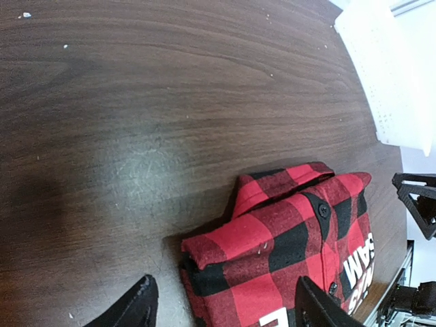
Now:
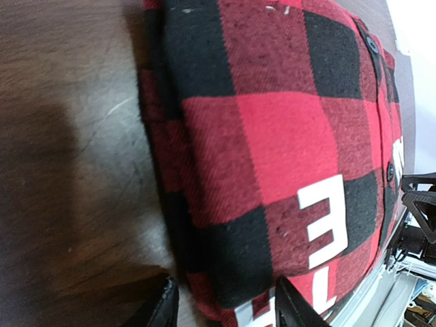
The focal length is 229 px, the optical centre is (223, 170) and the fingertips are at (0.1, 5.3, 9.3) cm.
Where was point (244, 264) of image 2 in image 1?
out of view
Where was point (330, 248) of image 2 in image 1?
out of view
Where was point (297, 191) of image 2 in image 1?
[259, 319]
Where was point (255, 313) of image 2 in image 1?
out of view
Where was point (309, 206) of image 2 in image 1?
[265, 324]
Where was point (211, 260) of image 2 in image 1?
out of view
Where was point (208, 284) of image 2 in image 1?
out of view
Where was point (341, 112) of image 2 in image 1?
[285, 274]
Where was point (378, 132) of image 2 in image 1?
[320, 270]
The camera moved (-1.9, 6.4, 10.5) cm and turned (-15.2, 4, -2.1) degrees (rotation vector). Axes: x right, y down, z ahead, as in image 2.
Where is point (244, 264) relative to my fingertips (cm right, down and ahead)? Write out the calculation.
In image 1: out of view, so can't triangulate
Depth by eye ≈ 7.6 cm
Right of the camera ≈ 0.7 cm
Down from the camera ≈ 3.3 cm
Offset = (right, down, depth) - fingertips = (0.7, 3.3, 7.6) - (0.1, 5.3, 9.3) = (0.6, -2.0, -1.7) cm
Would closing now pinch that exact spot? no
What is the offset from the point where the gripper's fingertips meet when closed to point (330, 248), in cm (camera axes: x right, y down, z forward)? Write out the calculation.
In image 1: out of view, so can't triangulate
Depth by eye ≈ 9.1 cm
Right of the camera ≈ 4.8 cm
Down from the camera ≈ 3.5 cm
Offset = (right, down, depth) - fingertips = (4.8, 3.5, 9.1) - (0.1, 5.3, 9.3) = (4.7, -1.8, -0.2) cm
Would closing now pinch that exact spot? maybe
